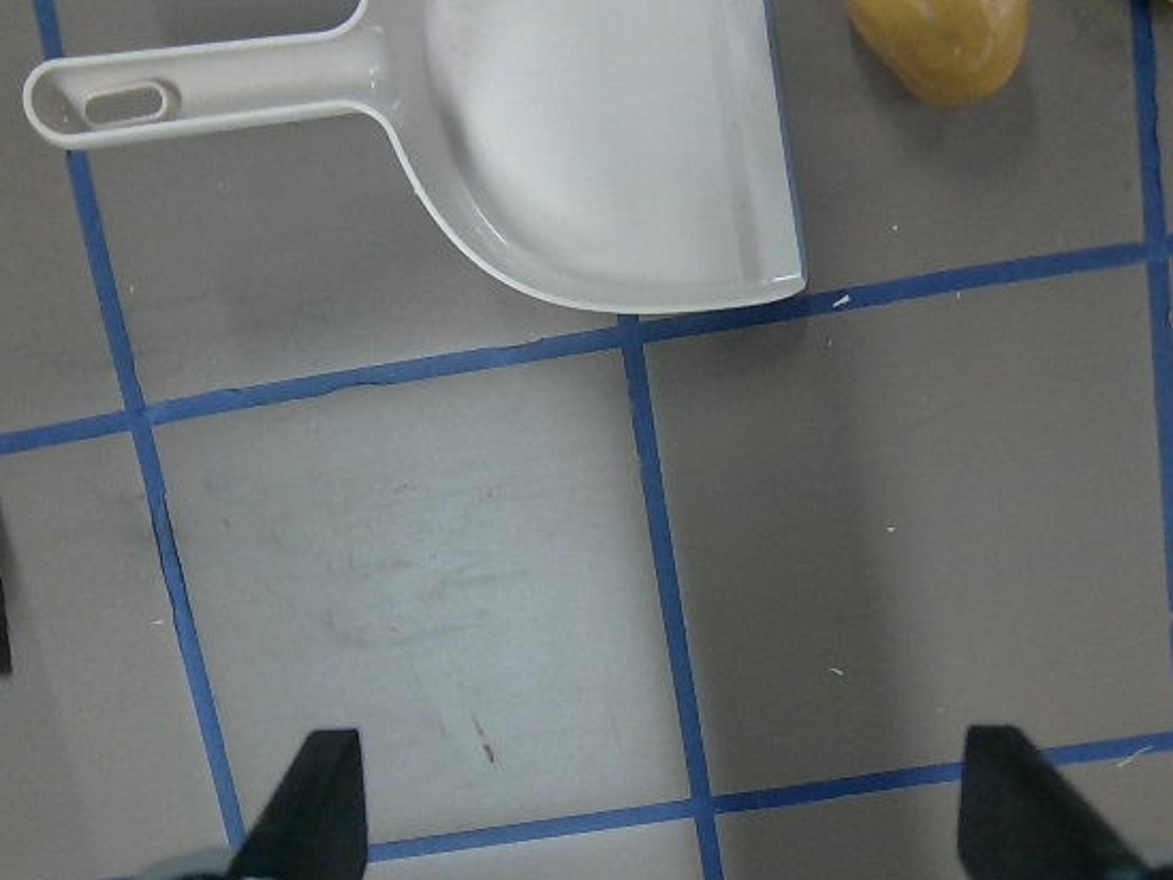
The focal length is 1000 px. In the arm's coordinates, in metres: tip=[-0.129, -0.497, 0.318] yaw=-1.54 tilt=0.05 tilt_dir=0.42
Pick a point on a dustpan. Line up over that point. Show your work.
Dustpan: pixel (586, 133)
Where the gripper would land: (645, 470)
Gap right in the image ≈ -0.024 m
Gap up in the image ≈ 0.153 m
Image right, in the arm's axes = (cos(yaw), sin(yaw)) = (cos(-1.54), sin(-1.54)) = (0.031, -1.000)
Image up, in the arm's axes = (-sin(yaw), cos(yaw)) = (1.000, 0.031)
Move = gap right * image right + gap up * image up = -0.024 * (0.031, -1.000) + 0.153 * (1.000, 0.031) = (0.152, 0.029) m
New position = tip + move = (-0.129, -0.497) + (0.152, 0.029) = (0.023, -0.468) m
Length of the move = sqrt(0.152^2 + 0.029^2) = 0.155 m
Lined up already (within 0.02 m)? 0.155 >= 0.02, so no
